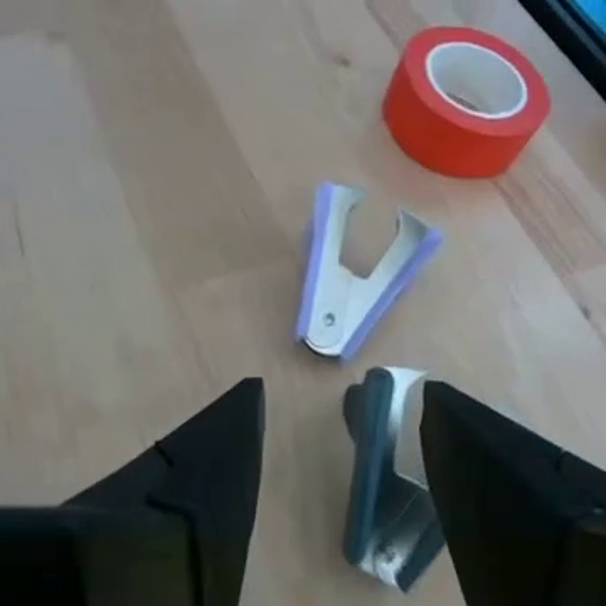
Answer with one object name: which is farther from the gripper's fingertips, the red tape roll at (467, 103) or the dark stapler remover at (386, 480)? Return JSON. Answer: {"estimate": "red tape roll"}
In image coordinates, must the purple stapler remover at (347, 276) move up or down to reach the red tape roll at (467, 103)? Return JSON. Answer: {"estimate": "up"}
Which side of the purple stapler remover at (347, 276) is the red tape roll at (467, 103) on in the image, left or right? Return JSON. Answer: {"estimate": "right"}
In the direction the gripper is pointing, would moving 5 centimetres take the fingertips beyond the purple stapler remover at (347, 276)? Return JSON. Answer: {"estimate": false}
